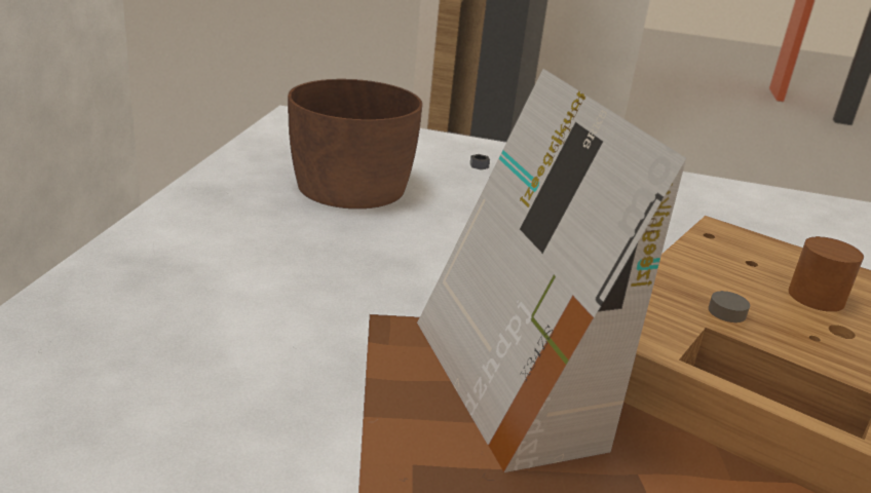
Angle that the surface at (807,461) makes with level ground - 90°
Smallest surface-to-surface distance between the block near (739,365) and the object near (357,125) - 16.3 centimeters
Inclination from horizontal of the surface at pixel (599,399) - 90°
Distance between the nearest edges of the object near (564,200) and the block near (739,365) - 0.7 centimeters
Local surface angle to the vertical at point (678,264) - 90°
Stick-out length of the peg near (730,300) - 0.6 centimeters
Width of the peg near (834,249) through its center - 2.6 centimeters
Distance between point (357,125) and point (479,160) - 13.0 centimeters
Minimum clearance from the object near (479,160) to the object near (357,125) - 5.8 centimeters
